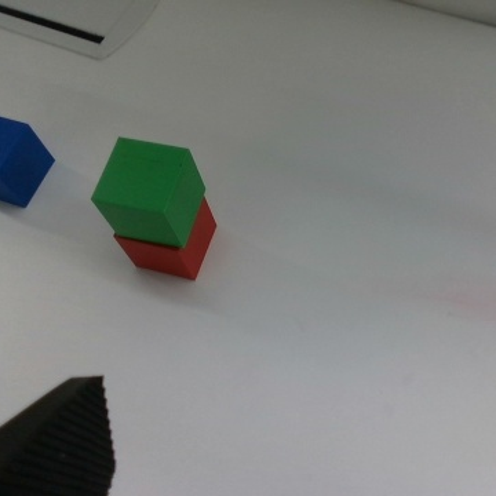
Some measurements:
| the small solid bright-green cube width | 0.069 meters. |
